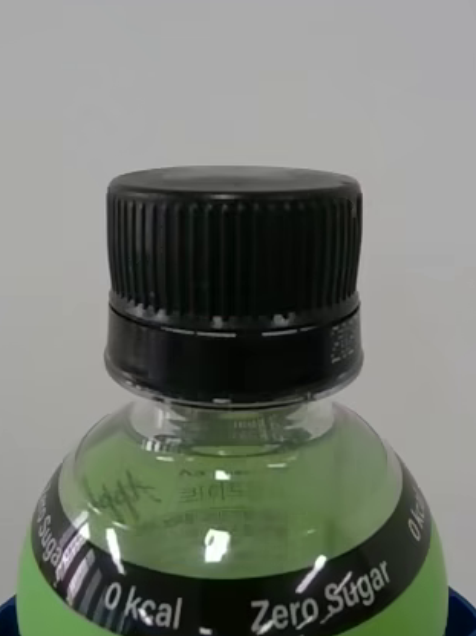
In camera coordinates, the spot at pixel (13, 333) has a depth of 13.0 inches.
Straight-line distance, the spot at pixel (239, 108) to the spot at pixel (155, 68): 1.9 inches.
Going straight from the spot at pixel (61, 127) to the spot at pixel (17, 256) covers 2.8 inches.
